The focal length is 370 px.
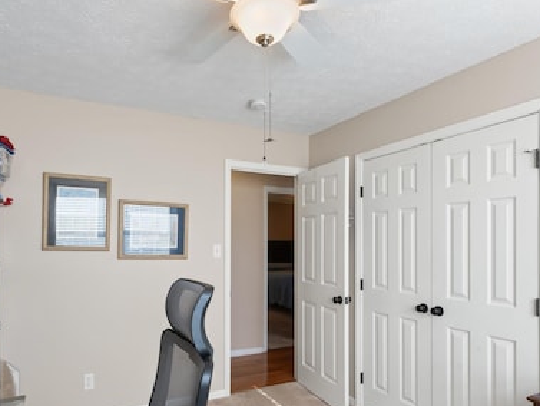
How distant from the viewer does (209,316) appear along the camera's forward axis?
120 inches

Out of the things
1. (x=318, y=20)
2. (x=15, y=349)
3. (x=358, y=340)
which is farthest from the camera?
(x=358, y=340)

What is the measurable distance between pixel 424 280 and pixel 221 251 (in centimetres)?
160

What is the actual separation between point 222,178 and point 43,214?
1431 mm

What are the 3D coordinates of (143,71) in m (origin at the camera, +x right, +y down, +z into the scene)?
(-0.78, -0.79, 2.30)

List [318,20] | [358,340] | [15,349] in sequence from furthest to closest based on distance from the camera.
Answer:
[358,340], [15,349], [318,20]

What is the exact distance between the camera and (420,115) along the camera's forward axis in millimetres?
2688

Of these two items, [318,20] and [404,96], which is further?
[404,96]

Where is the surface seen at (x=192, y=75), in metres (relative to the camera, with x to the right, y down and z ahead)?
(-0.50, -0.79, 2.38)

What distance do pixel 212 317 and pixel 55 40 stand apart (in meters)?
2.25

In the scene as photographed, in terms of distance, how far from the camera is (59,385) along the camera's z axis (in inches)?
96.4

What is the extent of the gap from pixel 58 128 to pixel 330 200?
7.07 ft

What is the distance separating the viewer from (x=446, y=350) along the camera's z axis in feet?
7.77

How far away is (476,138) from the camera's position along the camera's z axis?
7.68 feet

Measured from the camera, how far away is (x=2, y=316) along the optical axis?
232 cm

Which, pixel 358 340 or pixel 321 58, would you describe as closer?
pixel 321 58

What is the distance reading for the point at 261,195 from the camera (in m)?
4.62

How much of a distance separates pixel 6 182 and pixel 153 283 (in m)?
1.25

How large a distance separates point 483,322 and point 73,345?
8.84 ft

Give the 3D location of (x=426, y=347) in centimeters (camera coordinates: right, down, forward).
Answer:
(102, 97, 249)

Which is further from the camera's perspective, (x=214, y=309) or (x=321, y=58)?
(x=214, y=309)

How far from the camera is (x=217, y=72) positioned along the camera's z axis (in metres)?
2.35

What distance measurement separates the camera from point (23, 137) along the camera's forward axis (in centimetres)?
250
